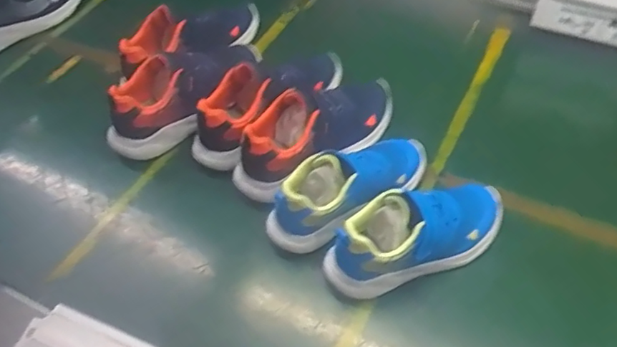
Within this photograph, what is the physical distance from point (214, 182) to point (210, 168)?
0.022 m

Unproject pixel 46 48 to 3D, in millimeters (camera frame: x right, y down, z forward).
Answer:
(-449, -214, 917)

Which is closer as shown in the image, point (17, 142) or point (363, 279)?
point (363, 279)

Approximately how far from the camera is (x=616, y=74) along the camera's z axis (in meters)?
0.897

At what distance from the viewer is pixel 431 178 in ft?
2.344

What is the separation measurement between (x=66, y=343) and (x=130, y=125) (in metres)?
0.287

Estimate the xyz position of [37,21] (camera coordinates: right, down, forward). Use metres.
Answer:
(-0.470, -0.264, 0.927)

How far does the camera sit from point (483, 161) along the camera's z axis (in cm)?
100.5

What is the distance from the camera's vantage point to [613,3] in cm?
77.8

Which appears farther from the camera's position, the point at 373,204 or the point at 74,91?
the point at 74,91

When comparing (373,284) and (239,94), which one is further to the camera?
(239,94)

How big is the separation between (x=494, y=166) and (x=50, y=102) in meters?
0.777

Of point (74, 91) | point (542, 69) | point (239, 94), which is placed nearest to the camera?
point (239, 94)

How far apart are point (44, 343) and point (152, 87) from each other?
0.364 m

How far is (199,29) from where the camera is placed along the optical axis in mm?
818

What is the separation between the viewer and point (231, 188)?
745 millimetres

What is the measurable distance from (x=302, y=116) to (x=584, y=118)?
55.6 centimetres

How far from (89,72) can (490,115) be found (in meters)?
0.694

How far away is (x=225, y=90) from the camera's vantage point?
0.736 metres

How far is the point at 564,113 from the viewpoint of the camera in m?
0.946

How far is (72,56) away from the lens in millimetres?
888

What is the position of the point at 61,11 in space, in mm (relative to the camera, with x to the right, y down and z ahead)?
(-442, -290, 954)

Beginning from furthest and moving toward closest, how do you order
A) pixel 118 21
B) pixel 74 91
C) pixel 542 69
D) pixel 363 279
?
pixel 118 21 > pixel 542 69 > pixel 74 91 > pixel 363 279
